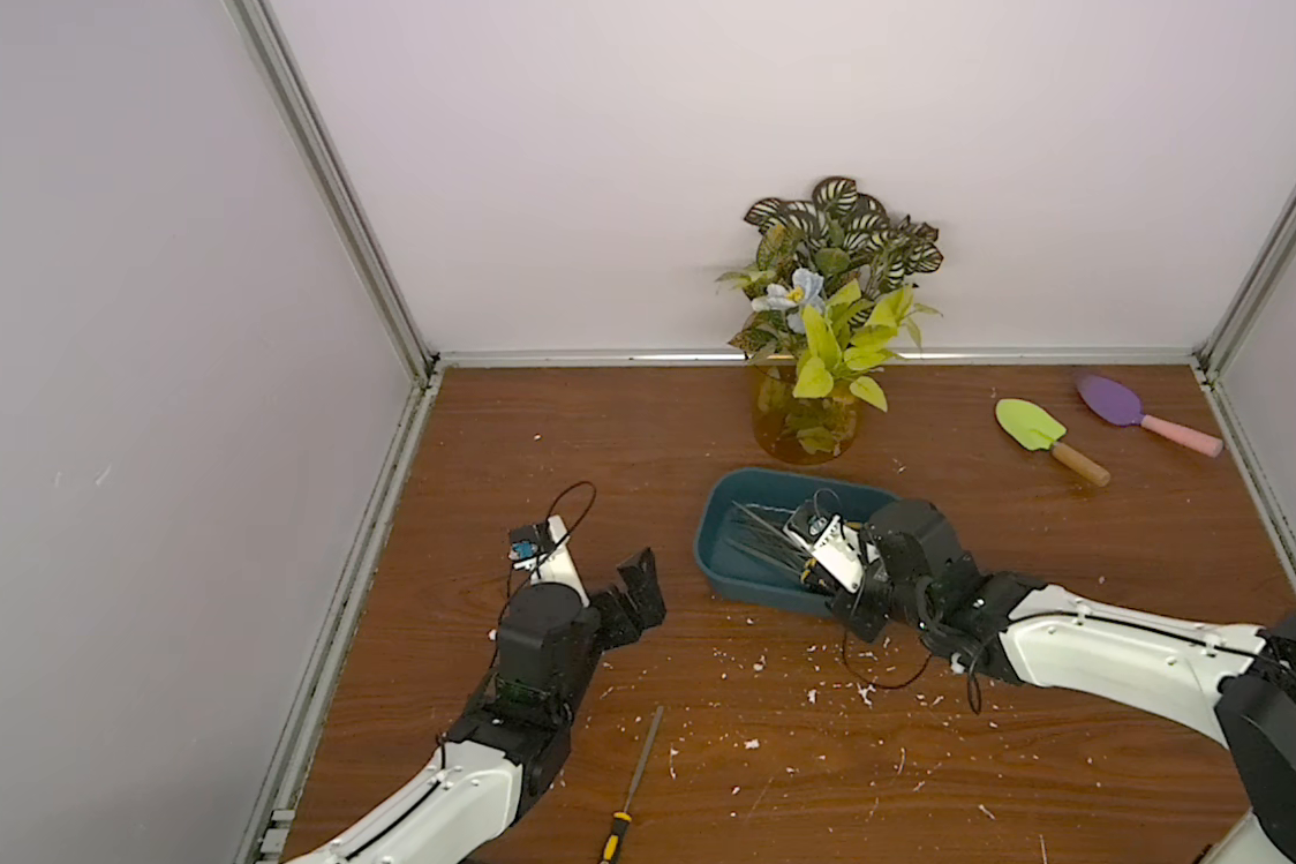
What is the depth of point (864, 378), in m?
0.921
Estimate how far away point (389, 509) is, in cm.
111.2
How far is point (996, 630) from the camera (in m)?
0.633
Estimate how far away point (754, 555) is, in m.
1.022
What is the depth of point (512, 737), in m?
0.644
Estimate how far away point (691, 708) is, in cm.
90.8
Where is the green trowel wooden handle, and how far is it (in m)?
(1031, 425), 1.161 m
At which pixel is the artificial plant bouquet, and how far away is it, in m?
(831, 293), 0.987 m
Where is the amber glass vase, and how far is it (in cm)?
(804, 433), 112.2 cm
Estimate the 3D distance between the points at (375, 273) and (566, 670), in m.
0.695
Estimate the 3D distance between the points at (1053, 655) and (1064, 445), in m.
0.569
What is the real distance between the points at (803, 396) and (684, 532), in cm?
22.0
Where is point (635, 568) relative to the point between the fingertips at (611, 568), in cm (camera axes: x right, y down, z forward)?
4.0, -1.4, -8.8
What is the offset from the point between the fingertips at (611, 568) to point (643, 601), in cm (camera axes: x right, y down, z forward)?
4.7, 1.8, -8.7
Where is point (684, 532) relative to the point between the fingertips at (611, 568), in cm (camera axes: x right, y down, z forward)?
6.7, -2.7, 9.1
